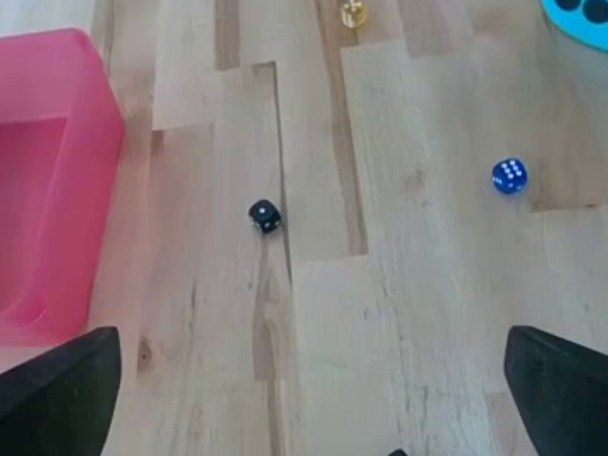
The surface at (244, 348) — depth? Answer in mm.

The surface at (244, 348) lies at roughly 287 mm from the camera.

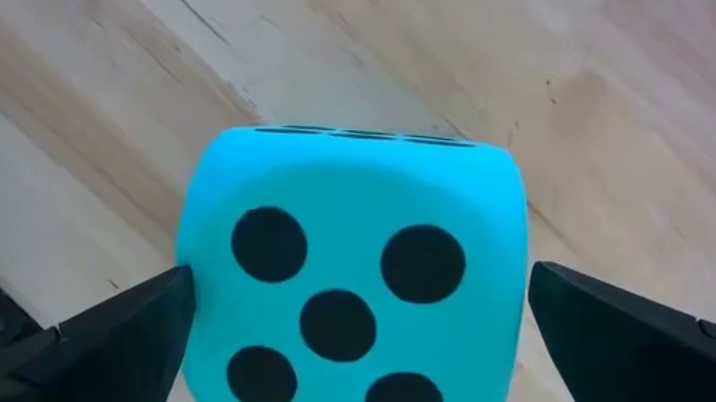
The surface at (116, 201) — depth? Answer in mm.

The surface at (116, 201) lies at roughly 174 mm from the camera.

